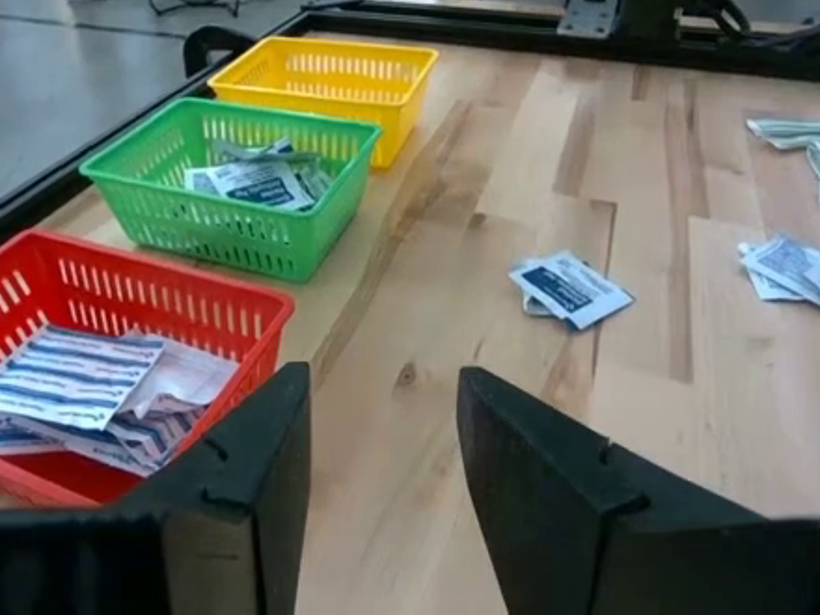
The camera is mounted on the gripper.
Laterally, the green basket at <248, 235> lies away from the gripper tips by 58mm left.
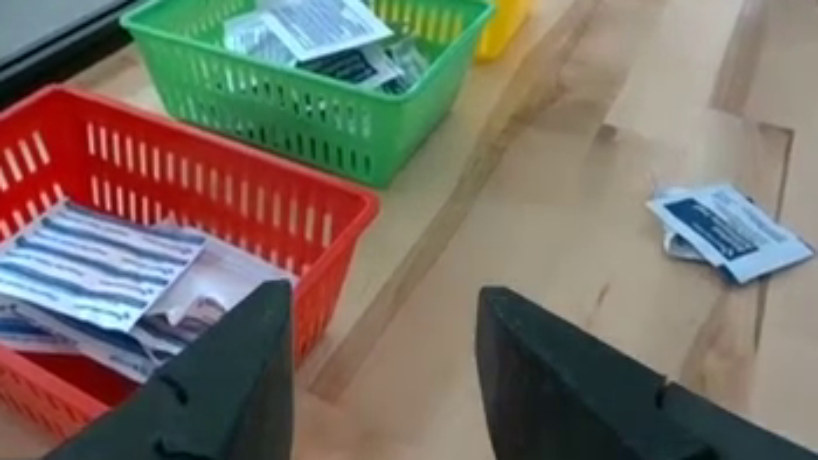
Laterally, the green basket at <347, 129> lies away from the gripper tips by 1mm left.
